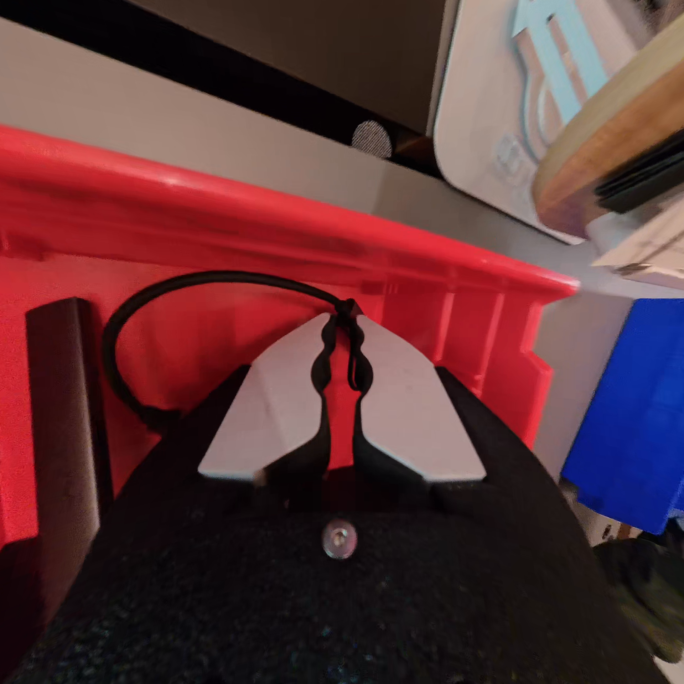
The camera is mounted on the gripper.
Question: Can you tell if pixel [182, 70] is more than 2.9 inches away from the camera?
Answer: Yes.

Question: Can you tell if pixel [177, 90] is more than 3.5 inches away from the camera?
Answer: Yes.

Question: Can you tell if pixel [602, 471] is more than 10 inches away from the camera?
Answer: Yes.

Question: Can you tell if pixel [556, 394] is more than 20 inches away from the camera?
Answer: No.

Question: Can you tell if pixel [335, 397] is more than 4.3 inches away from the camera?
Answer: Yes.

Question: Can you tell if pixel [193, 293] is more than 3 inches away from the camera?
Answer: Yes.

